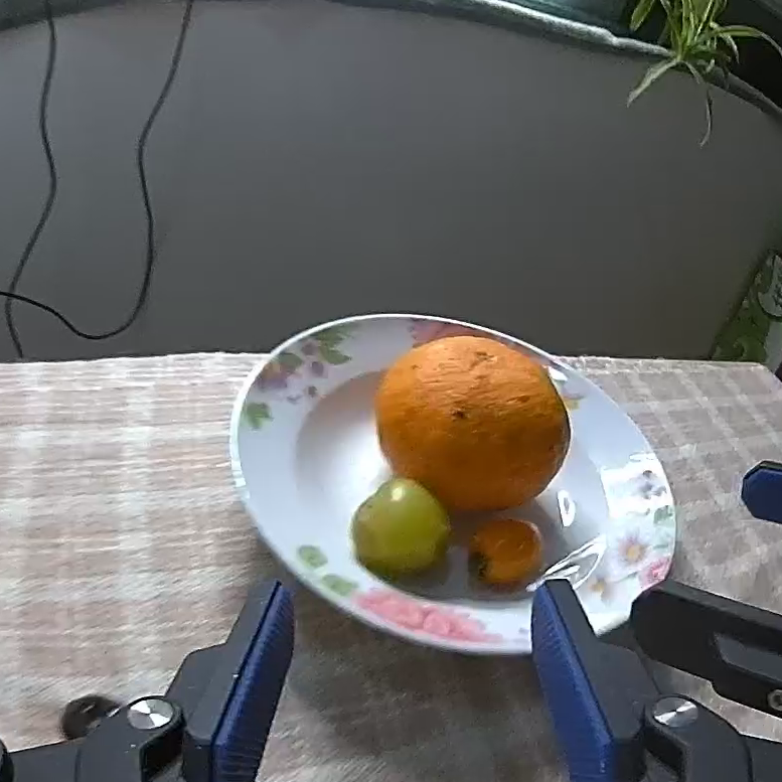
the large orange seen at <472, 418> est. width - 2.7 inches
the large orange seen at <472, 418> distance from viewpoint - 8.3 inches
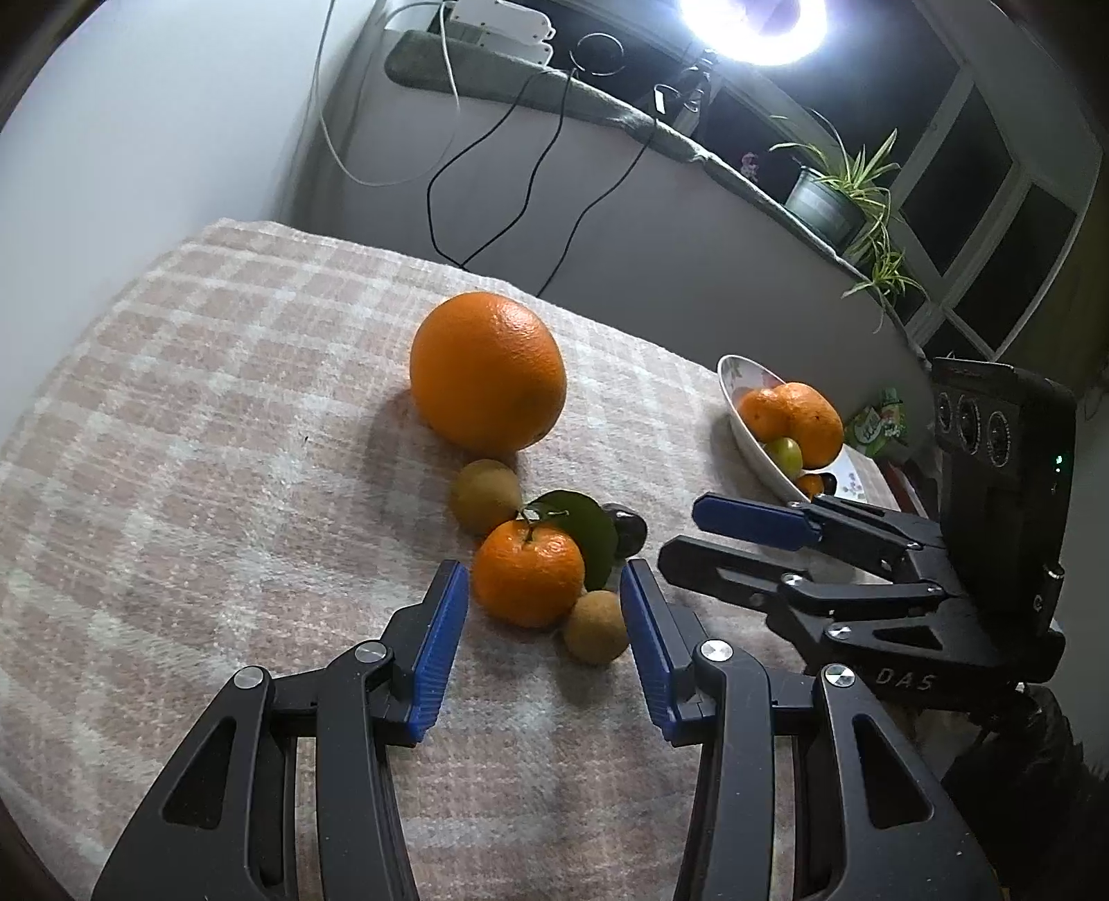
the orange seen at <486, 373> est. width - 2.7 inches
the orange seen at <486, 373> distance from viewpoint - 6.0 inches
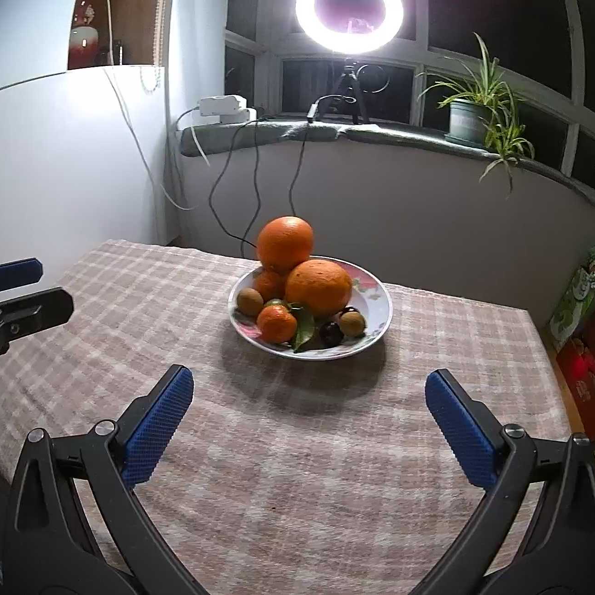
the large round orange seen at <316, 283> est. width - 2.6 inches
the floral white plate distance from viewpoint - 12.8 inches
